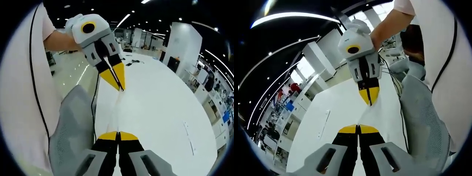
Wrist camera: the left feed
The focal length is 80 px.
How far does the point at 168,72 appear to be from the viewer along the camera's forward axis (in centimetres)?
100.4

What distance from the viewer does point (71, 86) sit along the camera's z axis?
6.434ft

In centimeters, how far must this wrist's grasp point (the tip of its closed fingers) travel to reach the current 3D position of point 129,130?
25.1

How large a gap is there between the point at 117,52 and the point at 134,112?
355 millimetres

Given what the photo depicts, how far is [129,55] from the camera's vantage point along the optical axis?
1.322m

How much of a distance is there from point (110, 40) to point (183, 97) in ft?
2.720

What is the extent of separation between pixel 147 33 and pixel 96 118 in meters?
6.833

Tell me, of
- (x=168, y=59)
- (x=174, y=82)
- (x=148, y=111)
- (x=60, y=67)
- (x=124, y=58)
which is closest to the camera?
(x=148, y=111)

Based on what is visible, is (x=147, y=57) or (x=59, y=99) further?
(x=147, y=57)

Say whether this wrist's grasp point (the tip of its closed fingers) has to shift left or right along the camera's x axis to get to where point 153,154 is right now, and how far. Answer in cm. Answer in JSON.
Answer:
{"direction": "right", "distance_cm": 2.0}

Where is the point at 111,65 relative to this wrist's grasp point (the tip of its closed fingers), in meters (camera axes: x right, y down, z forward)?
(-0.023, -0.111, 0.014)

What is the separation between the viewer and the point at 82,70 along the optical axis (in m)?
2.663

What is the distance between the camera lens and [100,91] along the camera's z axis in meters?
0.523

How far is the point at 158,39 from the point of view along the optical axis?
4348mm

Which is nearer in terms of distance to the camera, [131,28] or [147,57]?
[147,57]

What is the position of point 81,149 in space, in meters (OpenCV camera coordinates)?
(-0.139, 0.212, 0.217)

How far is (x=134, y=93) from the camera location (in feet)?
1.773

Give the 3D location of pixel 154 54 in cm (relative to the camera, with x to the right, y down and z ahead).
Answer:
(279.7, -301.0, 481.2)

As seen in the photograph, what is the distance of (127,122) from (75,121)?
0.250m

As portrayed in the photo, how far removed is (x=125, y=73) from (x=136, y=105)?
0.396m

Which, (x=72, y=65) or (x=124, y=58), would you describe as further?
(x=72, y=65)

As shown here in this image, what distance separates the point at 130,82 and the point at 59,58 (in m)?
5.373

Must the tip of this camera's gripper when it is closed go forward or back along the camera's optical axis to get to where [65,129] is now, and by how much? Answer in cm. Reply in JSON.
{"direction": "forward", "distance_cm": 7.7}

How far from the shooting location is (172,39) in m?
1.859

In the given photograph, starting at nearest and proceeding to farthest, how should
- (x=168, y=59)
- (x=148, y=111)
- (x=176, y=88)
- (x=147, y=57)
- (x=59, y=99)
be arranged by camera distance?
(x=59, y=99)
(x=148, y=111)
(x=176, y=88)
(x=147, y=57)
(x=168, y=59)

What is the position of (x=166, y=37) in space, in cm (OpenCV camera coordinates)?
(217.4, -252.8, 219.4)

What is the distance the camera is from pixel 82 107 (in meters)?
0.340
